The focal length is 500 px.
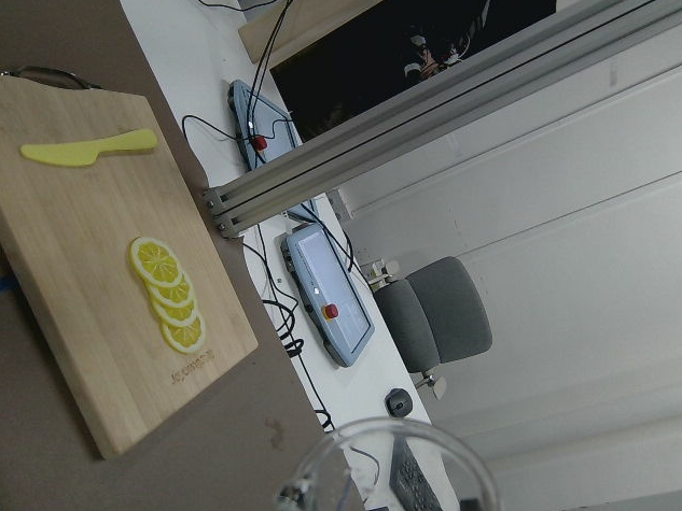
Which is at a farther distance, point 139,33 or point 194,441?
point 139,33

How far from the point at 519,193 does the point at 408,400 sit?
147.4 cm

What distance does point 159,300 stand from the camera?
47.5 centimetres

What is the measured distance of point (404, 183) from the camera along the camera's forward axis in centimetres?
251.0

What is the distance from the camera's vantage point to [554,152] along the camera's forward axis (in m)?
2.264

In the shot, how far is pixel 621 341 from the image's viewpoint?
2.380 m

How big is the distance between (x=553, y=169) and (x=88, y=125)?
86.13 inches

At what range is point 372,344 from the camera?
123.4 centimetres

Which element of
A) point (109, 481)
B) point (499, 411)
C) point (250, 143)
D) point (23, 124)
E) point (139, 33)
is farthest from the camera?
point (499, 411)

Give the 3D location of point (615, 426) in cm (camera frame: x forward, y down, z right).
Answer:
(218.1, 75.2, 120.6)

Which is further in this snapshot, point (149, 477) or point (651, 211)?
point (651, 211)

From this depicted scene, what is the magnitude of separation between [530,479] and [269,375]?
2.035m

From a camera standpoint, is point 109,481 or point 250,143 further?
point 250,143

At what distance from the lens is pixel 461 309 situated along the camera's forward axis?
2.122 metres

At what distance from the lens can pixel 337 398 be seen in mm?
975

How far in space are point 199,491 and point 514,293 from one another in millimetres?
2252

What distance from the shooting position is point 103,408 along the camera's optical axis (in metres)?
0.392

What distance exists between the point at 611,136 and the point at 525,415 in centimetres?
145.2

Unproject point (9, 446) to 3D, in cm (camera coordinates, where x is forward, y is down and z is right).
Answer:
(33.8, 13.0, -22.5)

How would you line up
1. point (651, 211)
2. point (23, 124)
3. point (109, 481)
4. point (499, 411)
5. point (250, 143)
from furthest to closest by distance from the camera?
point (499, 411) > point (651, 211) > point (250, 143) > point (23, 124) > point (109, 481)

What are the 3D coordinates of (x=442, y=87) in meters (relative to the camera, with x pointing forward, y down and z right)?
(0.521, -0.176, 0.106)

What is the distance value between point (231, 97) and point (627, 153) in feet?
6.161

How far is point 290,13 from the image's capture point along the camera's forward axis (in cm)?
118.2
